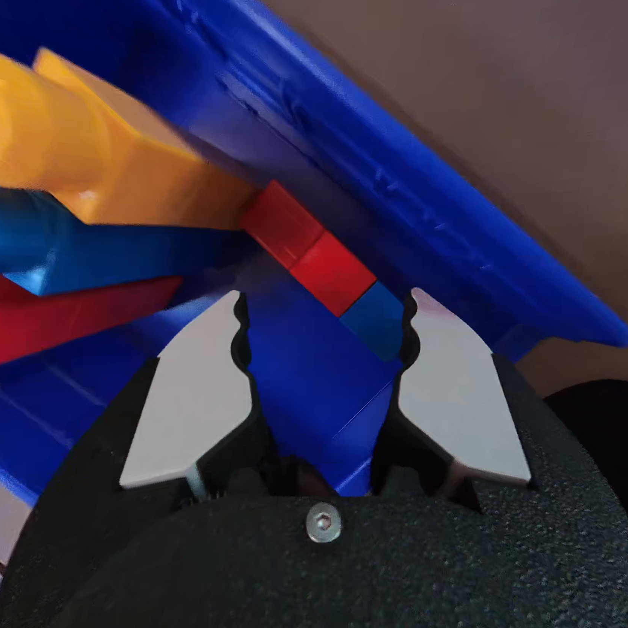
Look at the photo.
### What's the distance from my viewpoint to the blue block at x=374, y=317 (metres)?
0.17 m

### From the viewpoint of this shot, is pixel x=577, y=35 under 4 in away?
No

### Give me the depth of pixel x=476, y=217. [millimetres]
88 mm

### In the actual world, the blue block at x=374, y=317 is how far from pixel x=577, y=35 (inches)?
7 in

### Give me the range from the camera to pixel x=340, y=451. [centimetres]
23 cm

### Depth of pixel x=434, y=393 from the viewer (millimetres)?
76 mm

